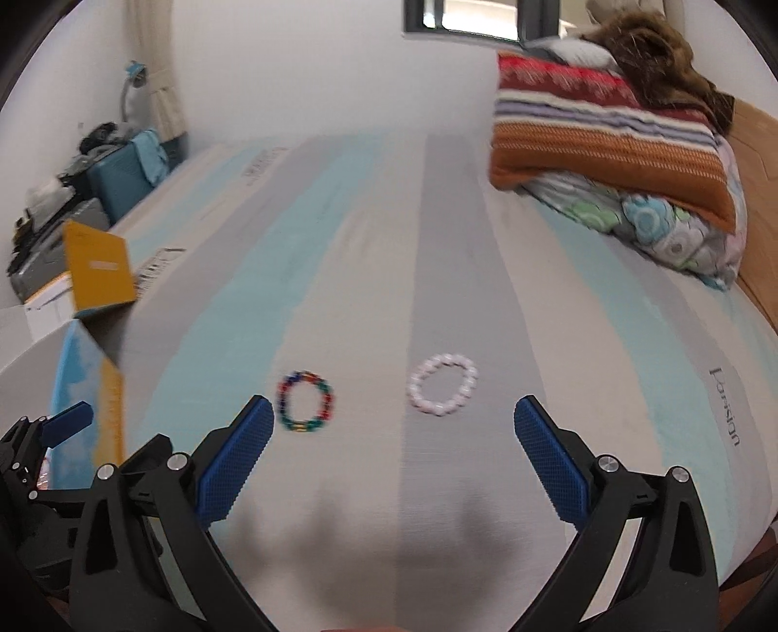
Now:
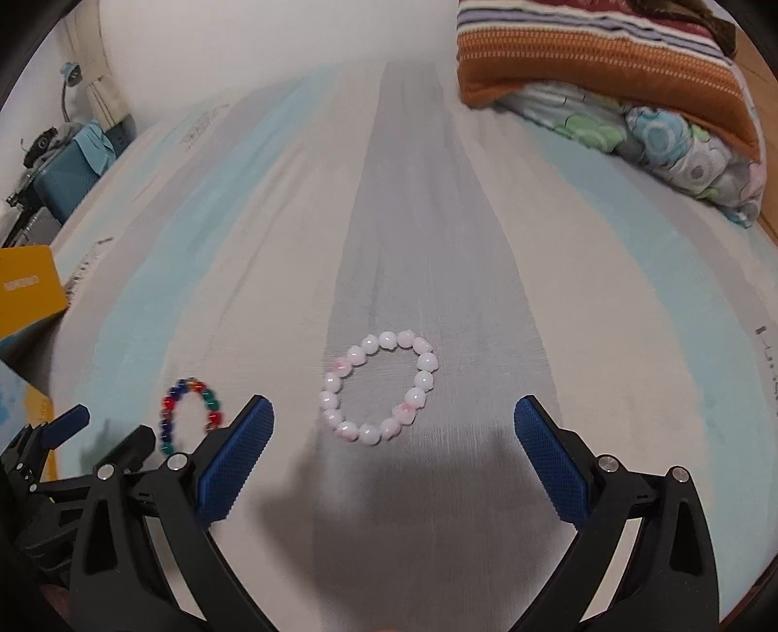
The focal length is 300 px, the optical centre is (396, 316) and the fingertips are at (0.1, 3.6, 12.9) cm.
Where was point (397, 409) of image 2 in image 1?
[455, 396]
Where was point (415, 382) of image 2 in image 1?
[465, 383]
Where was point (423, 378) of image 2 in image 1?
[470, 381]
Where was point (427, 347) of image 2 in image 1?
[471, 364]
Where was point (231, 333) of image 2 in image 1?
[335, 345]
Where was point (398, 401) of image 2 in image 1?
[455, 392]
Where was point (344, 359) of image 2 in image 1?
[422, 366]
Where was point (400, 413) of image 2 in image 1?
[457, 398]
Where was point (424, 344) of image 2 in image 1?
[470, 362]
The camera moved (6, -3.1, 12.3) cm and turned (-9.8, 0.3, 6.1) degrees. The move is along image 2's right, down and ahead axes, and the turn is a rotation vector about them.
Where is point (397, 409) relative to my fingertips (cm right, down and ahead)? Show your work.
Match in image 1: (455, 396)
Lens distortion: small
With the camera's turn undone = (455, 396) rotated by (9.8, -0.3, -6.1) degrees = (457, 337)
Disparity in y = 337 - 409 = -72 px
Pixels from centre = 337 - 316 = 21 px
Depth = (focal length * move down - pixels from centre * move ahead) / disparity = (300 * (-3.1) - 21 * 12.3) / (-72) = (-930 - 258.3) / (-72) = -1188.3 / (-72) = 16.5 cm
Right of the camera = (x - centre x) * depth / focal length = (397 - 396) * 16.5 / 300 = 0.1 cm
Down from the camera = (y - centre y) * depth / focal length = (409 - 316) * 16.5 / 300 = 5.1 cm
From the fingertips = (right, down, depth) - fingertips = (0.1, 5.1, 16.5) - (0.1, 3.6, 12.9) = (0.0, 1.5, 3.6) cm
Between the fingers? no
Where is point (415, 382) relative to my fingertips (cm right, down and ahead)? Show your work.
Match in image 1: (465, 383)
Lens distortion: small
With the camera's turn undone = (465, 383) rotated by (9.8, -0.3, -6.1) degrees = (466, 323)
Disparity in y = 323 - 382 = -59 px
Pixels from centre = 323 - 316 = 7 px
Depth = (focal length * move down - pixels from centre * move ahead) / disparity = (300 * (-3.1) - 7 * 12.3) / (-59) = (-930 - 86.1) / (-59) = -1016.1 / (-59) = 17.2 cm
Right of the camera = (x - centre x) * depth / focal length = (415 - 396) * 17.2 / 300 = 1.1 cm
Down from the camera = (y - centre y) * depth / focal length = (382 - 316) * 17.2 / 300 = 3.8 cm
From the fingertips = (right, down, depth) - fingertips = (1.1, 3.8, 17.2) - (0.1, 3.6, 12.9) = (1.0, 0.2, 4.3) cm
Between the fingers? no
